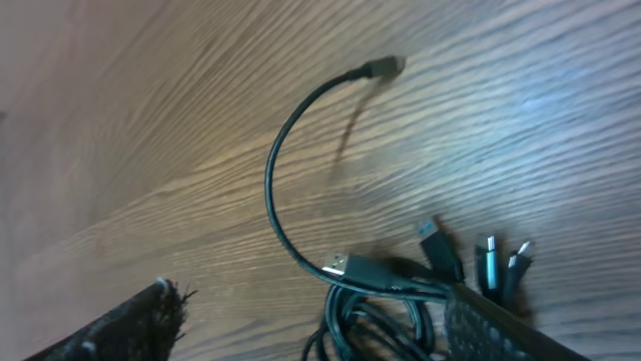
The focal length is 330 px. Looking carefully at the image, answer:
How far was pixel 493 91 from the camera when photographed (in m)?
0.189

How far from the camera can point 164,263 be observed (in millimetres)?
395

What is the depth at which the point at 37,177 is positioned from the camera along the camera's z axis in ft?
2.230

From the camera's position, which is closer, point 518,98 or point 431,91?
point 518,98

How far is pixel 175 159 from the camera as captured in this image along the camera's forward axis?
0.379m

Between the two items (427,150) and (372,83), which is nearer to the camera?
(427,150)

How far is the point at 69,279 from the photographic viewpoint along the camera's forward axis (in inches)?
22.78

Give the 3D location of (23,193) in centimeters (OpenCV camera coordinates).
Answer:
(-67.5, 3.2, 73.9)

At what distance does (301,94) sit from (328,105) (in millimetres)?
29

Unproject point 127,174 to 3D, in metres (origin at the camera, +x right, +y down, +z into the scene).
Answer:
(-0.263, -0.006, 0.447)

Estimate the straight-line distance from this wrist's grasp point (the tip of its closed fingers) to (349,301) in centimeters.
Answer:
14.5

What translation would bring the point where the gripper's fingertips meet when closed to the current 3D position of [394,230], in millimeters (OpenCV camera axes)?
(53, 1, 131)

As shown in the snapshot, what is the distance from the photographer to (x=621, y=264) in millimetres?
158

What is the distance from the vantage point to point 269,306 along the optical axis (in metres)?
0.295

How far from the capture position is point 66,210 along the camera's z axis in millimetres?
585

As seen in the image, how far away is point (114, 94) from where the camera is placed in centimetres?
46.9

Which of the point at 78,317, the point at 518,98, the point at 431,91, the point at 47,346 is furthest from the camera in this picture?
the point at 47,346

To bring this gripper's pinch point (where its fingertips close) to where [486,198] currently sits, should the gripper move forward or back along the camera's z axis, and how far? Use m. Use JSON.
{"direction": "forward", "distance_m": 0.098}

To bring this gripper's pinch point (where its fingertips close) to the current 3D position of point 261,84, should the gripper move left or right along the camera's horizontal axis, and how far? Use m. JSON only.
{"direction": "left", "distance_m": 0.051}

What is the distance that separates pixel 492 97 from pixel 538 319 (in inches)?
5.02

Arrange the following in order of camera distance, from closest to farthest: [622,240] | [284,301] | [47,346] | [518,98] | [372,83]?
1. [622,240]
2. [518,98]
3. [372,83]
4. [284,301]
5. [47,346]

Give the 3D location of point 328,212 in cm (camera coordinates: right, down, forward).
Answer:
(0.8, 2.6, 25.8)

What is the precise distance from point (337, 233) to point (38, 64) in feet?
2.546

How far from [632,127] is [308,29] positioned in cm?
21.7

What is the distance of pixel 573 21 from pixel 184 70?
349mm

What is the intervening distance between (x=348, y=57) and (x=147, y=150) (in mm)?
300

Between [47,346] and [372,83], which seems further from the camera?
[47,346]
